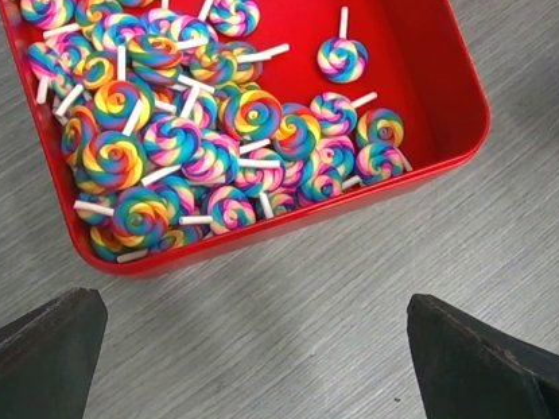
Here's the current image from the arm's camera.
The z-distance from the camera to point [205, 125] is 247 millimeters.
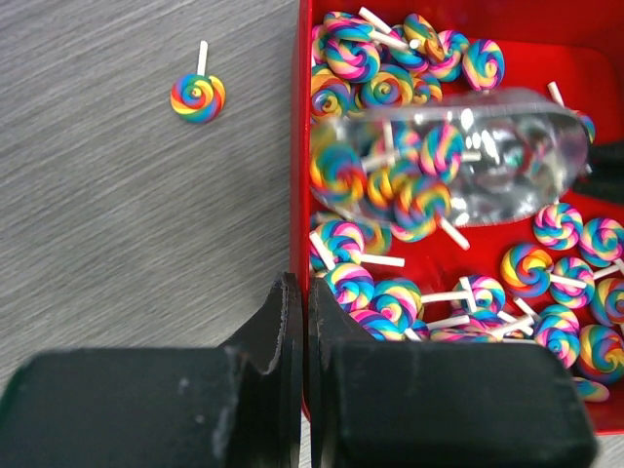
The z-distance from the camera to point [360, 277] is 170 millimeters.
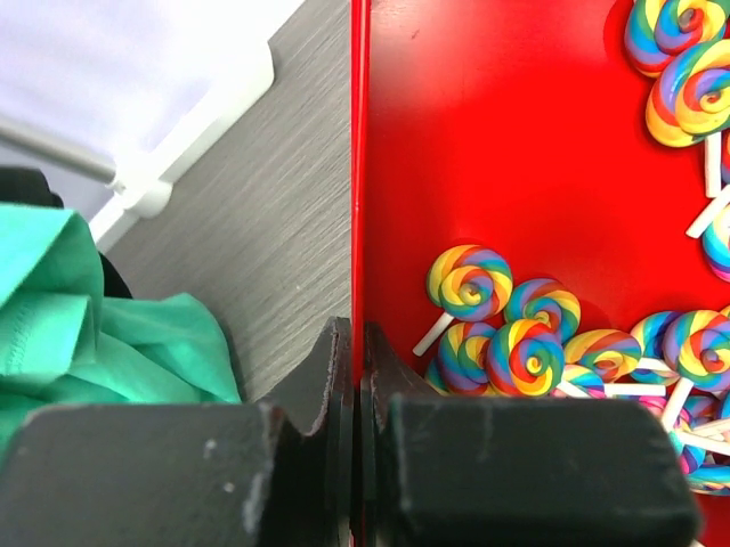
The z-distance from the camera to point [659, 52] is 131 millimeters.
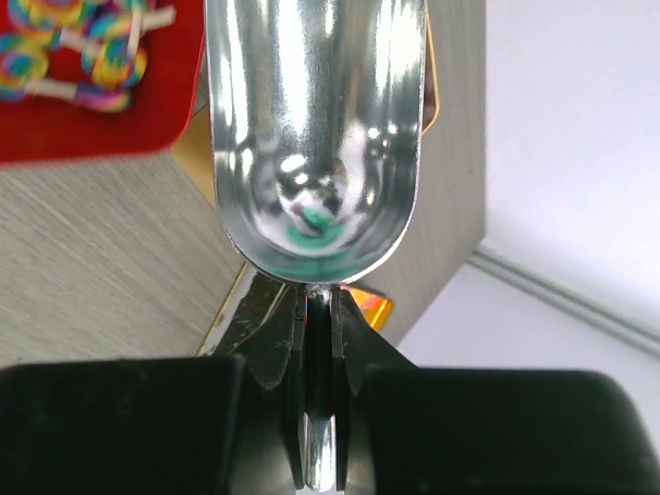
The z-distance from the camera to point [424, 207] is 512 millimeters.
